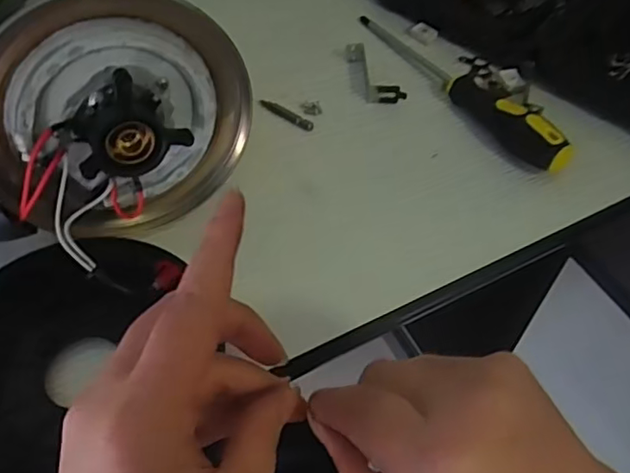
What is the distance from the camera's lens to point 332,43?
472 millimetres

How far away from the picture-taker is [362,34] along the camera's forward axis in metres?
0.480

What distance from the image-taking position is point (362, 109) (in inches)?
17.04

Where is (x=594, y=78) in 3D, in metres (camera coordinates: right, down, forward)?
(0.221, -0.125, 0.443)

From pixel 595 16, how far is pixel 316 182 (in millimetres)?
295

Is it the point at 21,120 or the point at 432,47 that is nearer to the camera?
the point at 21,120

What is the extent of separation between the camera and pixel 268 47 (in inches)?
18.28

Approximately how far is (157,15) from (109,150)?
73mm

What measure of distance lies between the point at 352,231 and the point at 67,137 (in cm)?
17.5

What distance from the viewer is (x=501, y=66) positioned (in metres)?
0.456

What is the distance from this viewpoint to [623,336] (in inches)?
19.61

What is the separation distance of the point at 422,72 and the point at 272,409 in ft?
1.069

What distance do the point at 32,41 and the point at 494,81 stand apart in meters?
0.329

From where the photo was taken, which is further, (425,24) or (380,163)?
(425,24)

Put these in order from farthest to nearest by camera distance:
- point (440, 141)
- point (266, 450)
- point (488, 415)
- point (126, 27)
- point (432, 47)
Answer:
point (432, 47) > point (440, 141) > point (126, 27) > point (266, 450) > point (488, 415)

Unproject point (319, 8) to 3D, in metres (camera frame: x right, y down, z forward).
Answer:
(0.004, -0.200, 0.498)

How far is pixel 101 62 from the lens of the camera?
0.292m

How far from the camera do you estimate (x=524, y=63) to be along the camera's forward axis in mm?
447

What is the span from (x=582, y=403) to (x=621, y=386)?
0.054 m

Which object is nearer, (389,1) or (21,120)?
(21,120)

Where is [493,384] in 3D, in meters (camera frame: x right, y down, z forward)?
(0.057, 0.048, 0.184)

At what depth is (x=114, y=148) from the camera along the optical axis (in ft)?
0.967

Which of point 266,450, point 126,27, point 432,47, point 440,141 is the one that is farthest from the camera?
point 432,47
